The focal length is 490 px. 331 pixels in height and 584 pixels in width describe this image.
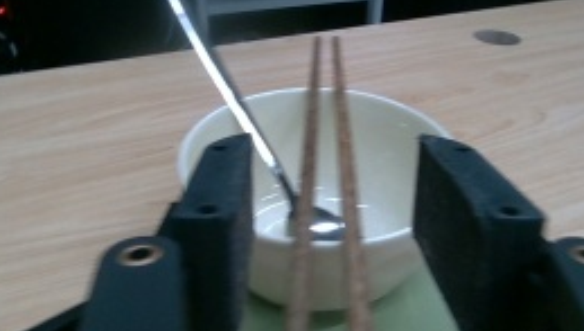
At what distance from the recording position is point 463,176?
8.7cm

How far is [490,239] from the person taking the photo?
2.97 inches

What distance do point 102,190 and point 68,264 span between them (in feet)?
0.205

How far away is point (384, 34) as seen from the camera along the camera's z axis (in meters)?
0.533

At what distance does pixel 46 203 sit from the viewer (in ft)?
0.947

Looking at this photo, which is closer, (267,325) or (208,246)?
(208,246)

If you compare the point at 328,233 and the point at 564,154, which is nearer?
the point at 328,233

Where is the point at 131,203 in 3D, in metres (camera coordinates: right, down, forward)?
(-0.095, 0.023, 0.290)

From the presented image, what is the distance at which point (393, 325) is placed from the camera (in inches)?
8.54

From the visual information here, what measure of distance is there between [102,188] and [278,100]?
128mm

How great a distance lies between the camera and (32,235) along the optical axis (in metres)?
0.266

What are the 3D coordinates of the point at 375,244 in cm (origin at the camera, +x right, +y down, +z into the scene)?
(2.8, 2.6, 16.6)

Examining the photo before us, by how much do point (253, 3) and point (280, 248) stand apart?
5.672 ft

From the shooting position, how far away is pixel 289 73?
44.8 centimetres

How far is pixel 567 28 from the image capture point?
56.6cm

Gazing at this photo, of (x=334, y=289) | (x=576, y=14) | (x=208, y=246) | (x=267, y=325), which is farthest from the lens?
(x=576, y=14)

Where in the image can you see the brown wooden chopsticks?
[305, 217]

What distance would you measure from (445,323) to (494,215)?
0.529ft
